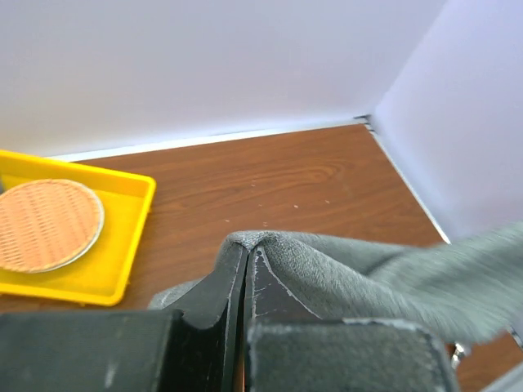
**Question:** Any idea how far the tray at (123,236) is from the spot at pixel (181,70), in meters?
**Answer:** around 0.346 m

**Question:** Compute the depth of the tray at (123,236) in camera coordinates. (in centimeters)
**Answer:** around 60.1 cm

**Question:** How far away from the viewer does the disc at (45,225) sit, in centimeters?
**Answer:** around 54.8 cm

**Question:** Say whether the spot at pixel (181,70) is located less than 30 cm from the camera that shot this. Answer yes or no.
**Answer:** no

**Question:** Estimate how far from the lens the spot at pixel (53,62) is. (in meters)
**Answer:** around 0.527 m

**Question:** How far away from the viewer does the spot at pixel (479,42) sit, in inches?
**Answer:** around 27.7 in

